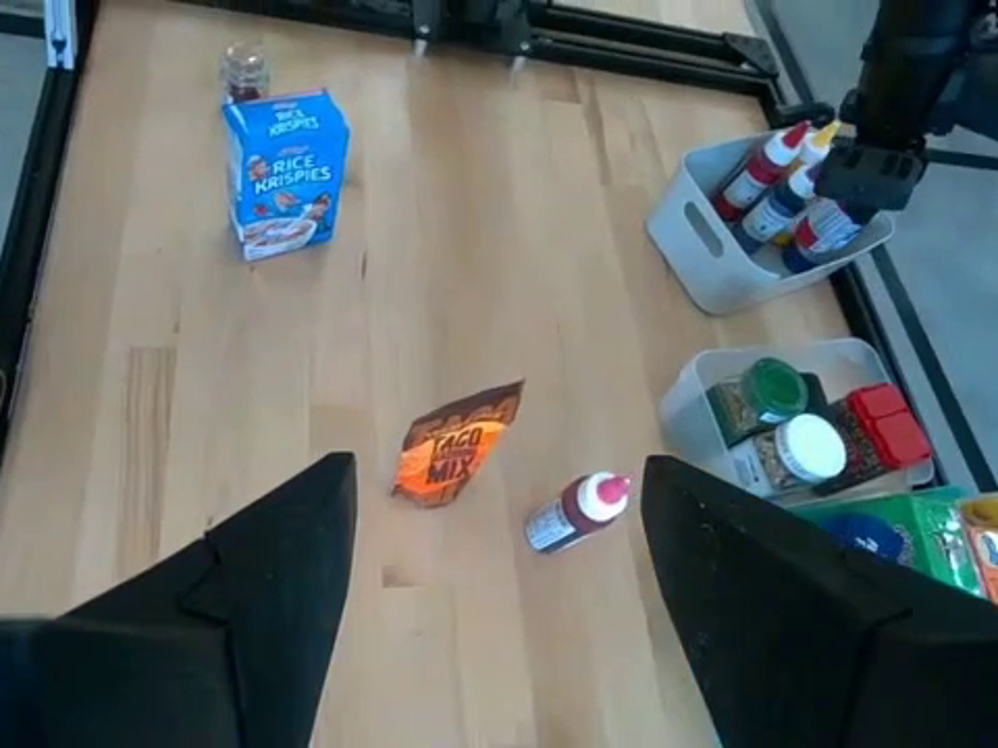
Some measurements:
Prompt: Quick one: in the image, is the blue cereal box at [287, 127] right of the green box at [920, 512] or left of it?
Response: left

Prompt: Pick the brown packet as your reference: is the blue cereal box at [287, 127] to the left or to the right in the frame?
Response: left

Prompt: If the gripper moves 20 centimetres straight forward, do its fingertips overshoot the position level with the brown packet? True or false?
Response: false

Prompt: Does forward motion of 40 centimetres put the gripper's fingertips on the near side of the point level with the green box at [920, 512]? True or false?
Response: false

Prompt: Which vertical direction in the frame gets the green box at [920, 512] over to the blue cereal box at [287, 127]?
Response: up

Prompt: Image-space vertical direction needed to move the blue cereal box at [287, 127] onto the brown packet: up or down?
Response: down

